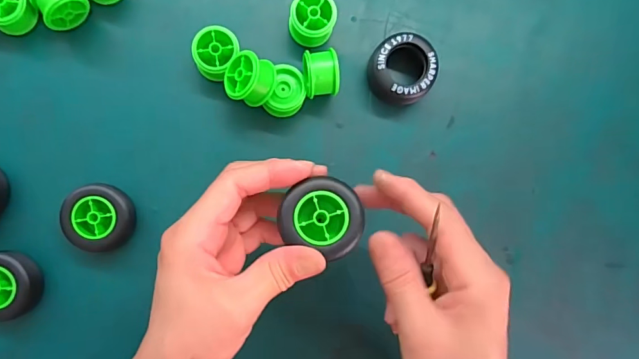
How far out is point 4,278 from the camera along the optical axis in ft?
0.879

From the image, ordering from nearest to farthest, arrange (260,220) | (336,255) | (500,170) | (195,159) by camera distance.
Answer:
(336,255)
(260,220)
(195,159)
(500,170)

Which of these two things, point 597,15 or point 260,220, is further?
point 597,15

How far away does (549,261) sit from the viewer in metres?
0.355

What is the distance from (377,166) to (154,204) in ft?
0.585

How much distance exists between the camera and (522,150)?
353 millimetres

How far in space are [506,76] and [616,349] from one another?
24.2 cm

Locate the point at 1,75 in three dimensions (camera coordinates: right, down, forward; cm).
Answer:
(-24.9, -8.1, 30.7)

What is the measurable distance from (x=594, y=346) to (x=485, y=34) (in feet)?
0.881

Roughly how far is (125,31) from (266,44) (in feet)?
0.360

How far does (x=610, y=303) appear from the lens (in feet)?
1.181

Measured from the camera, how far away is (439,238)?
233 mm

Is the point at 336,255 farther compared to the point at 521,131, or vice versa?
the point at 521,131

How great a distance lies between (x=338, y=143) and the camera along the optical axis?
1.101 ft

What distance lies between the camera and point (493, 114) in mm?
348

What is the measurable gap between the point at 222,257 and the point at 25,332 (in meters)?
0.179

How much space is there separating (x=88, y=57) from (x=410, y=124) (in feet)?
0.853

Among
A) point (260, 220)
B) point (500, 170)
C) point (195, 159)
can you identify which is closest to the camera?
point (260, 220)

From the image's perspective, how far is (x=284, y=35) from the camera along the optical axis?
0.338m

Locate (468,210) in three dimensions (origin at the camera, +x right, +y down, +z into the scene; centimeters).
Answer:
(11.6, 2.6, 33.8)

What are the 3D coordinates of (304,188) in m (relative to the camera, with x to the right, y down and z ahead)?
(-0.010, 0.006, 0.237)

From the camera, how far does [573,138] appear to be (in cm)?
36.1

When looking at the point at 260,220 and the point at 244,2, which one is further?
the point at 244,2
